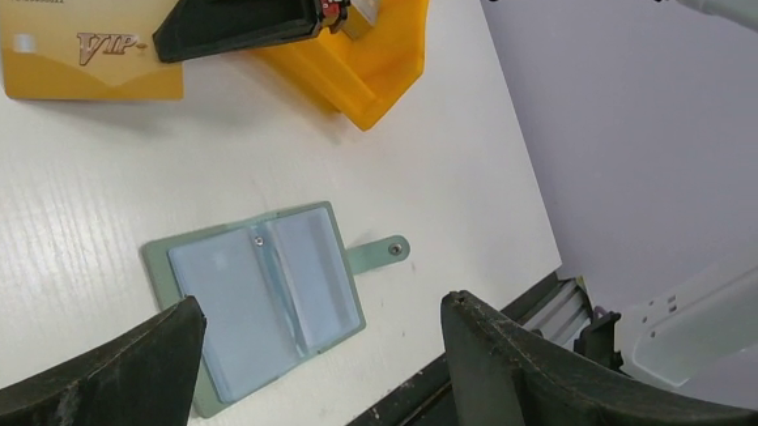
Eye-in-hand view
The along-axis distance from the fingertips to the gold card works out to sixteen centimetres.
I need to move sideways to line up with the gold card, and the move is thirteen centimetres left.
